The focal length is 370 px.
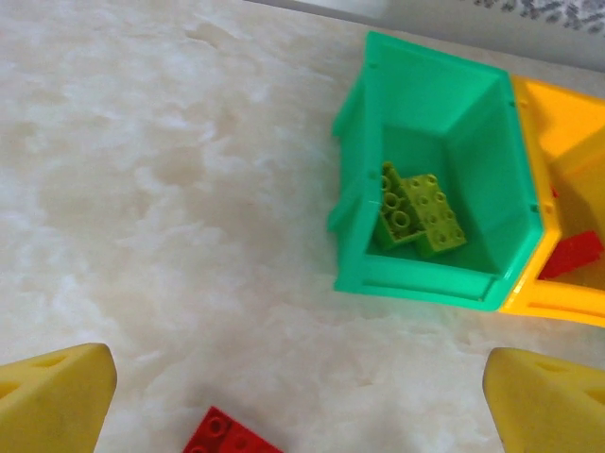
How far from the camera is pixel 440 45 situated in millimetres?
411

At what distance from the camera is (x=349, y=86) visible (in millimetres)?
353

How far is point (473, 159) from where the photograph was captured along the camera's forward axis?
0.30 m

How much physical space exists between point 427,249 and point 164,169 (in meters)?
0.20

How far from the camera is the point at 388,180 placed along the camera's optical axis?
0.956 feet

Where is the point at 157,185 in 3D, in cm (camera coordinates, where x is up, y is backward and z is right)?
(3.2, -26.8, -10.0)

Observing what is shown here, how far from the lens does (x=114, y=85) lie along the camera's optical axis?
0.961 ft

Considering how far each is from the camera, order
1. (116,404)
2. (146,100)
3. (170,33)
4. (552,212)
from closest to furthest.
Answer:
(116,404), (552,212), (146,100), (170,33)

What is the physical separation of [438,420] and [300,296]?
124 mm

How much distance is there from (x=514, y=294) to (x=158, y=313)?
0.776ft

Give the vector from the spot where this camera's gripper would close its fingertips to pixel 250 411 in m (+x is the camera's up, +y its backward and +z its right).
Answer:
(-0.076, -0.130, -0.028)

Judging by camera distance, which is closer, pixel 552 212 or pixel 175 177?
pixel 552 212

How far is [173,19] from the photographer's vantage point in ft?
1.10

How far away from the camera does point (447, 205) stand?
0.29 m

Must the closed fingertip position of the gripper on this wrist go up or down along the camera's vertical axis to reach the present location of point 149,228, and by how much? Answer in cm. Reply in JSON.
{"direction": "up", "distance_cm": 3.5}

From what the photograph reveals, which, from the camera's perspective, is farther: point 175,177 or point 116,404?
point 175,177

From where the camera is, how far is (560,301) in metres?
0.26

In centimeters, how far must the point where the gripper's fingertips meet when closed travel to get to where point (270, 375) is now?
15.4

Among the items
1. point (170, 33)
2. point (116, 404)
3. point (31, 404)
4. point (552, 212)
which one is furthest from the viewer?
point (170, 33)

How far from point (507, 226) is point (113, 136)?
0.29 metres

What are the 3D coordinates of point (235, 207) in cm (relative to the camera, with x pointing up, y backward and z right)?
(1.7, -27.6, -4.5)

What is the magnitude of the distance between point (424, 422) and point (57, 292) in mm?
250

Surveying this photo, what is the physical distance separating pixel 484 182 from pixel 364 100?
0.12 m

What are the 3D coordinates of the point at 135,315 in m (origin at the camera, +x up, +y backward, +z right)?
(-0.054, -0.231, -0.100)

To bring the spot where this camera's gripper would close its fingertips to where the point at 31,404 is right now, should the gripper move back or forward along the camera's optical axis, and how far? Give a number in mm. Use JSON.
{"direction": "back", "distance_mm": 27}

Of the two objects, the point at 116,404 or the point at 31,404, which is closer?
the point at 31,404

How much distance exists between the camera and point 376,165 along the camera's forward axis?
0.22 meters
